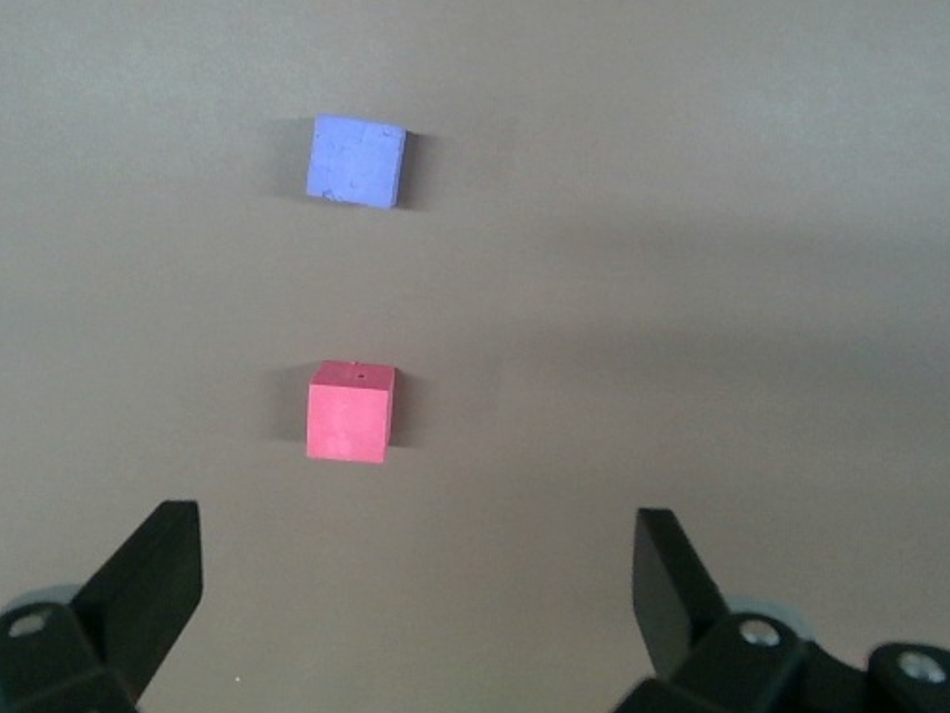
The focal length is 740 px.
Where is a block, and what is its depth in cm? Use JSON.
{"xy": [355, 164], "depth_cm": 52.4}
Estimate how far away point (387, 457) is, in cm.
62.2
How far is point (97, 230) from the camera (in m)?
0.585
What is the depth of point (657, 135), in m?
0.582
